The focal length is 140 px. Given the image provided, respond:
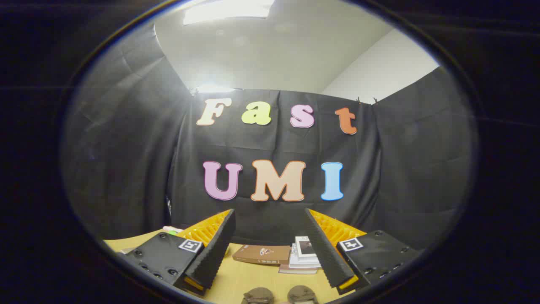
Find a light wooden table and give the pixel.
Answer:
[249,280]

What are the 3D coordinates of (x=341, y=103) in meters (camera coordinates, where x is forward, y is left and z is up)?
(1.069, -0.630, 0.570)

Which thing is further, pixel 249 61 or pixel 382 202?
pixel 249 61

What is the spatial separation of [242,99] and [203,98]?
1.446ft

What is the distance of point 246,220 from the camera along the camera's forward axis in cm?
83.0

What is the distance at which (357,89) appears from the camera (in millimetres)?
1446

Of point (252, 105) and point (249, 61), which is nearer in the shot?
point (252, 105)

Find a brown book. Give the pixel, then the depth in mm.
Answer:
(262, 254), 504 mm

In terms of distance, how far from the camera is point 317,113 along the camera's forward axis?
1048 mm

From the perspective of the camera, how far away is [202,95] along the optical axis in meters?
1.179

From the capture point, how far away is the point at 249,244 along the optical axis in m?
0.770

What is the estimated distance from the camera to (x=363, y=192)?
2.705 ft

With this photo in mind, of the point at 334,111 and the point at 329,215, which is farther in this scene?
the point at 334,111

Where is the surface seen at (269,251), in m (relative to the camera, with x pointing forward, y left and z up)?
(0.545, 0.019, -0.540)

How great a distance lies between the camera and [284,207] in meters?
0.846

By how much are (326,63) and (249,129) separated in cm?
212.1

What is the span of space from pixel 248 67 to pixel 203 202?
2.371m

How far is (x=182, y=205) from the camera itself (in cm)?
84.9

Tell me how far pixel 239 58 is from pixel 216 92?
1.175 meters
